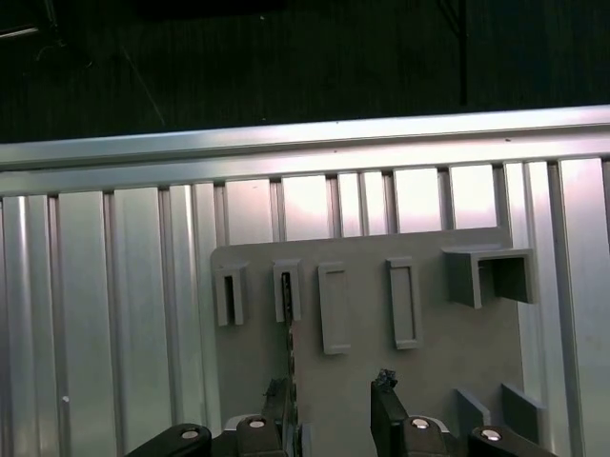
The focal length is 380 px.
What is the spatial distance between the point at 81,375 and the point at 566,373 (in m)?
0.34

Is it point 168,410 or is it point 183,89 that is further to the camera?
point 183,89

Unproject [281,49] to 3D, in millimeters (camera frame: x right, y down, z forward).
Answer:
(-63, -531, 1079)

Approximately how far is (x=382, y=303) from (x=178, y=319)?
14.1 centimetres

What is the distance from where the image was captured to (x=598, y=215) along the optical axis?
26.7 cm

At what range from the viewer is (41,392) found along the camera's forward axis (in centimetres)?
26.0

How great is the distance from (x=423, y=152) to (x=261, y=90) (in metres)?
0.90

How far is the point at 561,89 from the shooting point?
109.7cm

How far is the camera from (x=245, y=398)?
0.26 meters

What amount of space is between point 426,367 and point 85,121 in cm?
115.2

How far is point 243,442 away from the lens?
0.320 ft

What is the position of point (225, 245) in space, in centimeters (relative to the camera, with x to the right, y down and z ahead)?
(-5.5, 0.8, 26.6)

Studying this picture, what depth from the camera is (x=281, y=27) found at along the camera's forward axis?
1.08 meters

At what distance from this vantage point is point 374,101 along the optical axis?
107.9 centimetres

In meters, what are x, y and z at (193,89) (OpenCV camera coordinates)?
(-0.313, -0.410, 1.071)

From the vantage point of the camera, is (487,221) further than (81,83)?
No

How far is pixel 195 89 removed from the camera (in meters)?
1.07

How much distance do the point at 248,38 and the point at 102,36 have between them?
0.42 metres

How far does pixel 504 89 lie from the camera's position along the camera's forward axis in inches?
42.98

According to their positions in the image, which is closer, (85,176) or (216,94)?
(85,176)

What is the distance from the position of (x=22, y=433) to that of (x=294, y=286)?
0.718 ft
